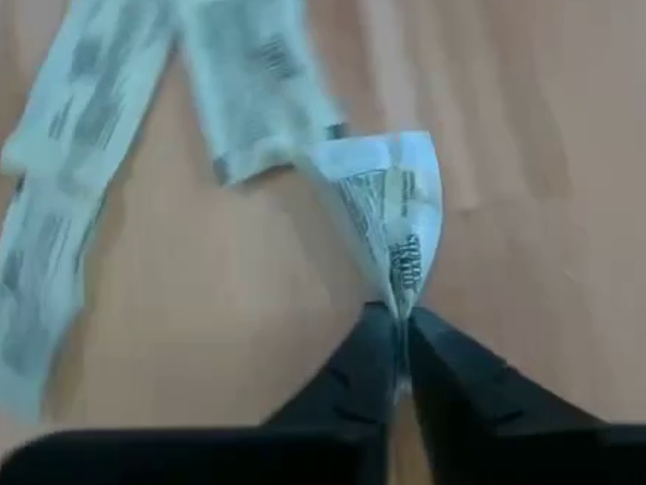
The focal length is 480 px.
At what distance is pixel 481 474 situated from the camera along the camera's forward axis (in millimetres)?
60

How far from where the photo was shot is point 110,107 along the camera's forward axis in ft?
0.36

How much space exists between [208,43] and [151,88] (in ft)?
0.05

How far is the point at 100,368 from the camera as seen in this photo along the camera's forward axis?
0.350 feet

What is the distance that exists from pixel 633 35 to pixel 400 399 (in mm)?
86

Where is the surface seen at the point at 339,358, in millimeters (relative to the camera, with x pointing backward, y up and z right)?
(-79, -19, 3)

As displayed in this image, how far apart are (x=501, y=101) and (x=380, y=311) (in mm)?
49

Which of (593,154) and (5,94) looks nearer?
(593,154)

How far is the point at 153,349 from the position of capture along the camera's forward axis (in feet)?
0.34

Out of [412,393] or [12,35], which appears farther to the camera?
[12,35]

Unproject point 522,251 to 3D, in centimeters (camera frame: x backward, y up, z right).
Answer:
(-9.1, -0.2, 3.9)

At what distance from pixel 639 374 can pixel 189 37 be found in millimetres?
116

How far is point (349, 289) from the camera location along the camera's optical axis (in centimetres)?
9.7

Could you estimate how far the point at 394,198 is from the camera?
0.315ft

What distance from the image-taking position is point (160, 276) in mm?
106

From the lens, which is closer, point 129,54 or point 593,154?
point 593,154

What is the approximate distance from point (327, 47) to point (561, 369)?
0.08 metres

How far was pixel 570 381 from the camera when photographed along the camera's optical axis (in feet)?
0.29

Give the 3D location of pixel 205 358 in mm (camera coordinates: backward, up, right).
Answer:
(-102, -24, -24)

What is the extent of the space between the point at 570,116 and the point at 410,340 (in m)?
0.06

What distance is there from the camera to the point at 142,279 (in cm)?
10.7
